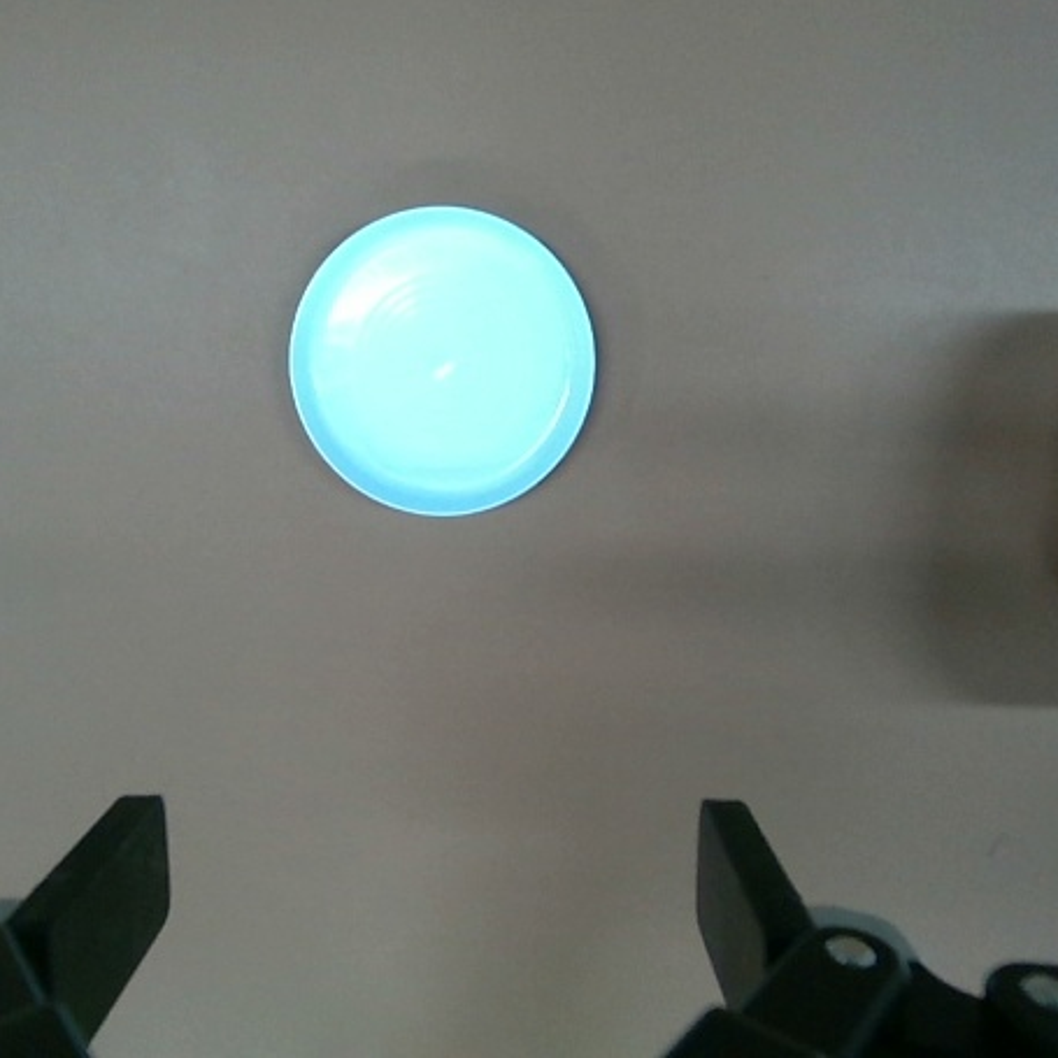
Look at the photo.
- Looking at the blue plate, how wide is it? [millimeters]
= 186
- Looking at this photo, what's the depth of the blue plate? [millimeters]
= 559
